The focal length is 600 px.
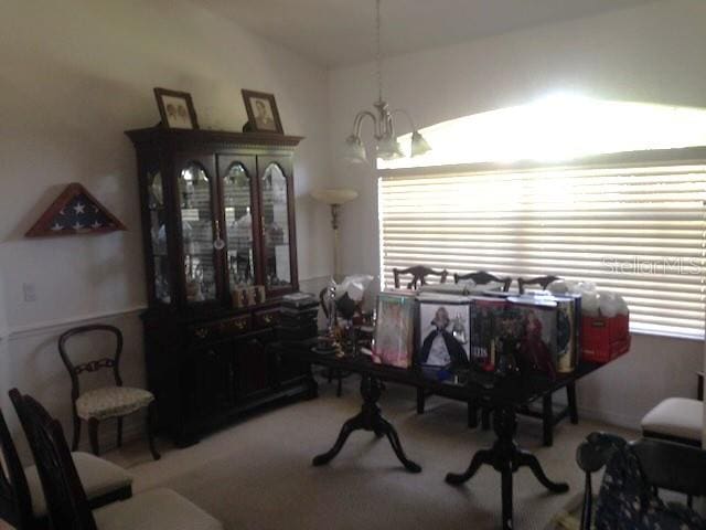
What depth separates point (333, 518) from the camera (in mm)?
2963

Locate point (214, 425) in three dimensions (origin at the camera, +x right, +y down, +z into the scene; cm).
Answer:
(-93, 107, 399)

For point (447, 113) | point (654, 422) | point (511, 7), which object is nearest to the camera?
point (654, 422)

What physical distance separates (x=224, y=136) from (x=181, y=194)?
50cm

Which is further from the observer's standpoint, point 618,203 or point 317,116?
point 317,116

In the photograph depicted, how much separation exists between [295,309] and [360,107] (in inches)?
95.4

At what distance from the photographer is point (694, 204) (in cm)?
356

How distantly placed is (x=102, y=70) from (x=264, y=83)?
133cm

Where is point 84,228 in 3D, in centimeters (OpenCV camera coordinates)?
(-164, -23, 364)

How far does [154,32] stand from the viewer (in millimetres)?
3986

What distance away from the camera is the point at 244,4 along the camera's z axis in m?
4.07

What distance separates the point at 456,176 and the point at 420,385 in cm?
239

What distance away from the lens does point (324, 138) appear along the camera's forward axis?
17.3ft

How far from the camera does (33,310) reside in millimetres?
3514

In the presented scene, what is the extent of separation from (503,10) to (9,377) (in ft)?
12.1

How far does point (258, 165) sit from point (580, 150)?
2219 mm

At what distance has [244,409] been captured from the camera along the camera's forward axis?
165 inches

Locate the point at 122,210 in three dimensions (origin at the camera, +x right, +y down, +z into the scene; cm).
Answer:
(-151, -36, 391)

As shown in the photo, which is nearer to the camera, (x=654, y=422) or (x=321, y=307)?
(x=654, y=422)

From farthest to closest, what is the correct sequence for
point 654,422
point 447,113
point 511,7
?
point 447,113 → point 511,7 → point 654,422

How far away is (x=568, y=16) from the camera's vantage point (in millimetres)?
3785

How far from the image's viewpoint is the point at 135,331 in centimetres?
403

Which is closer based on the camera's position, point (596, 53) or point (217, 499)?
point (217, 499)
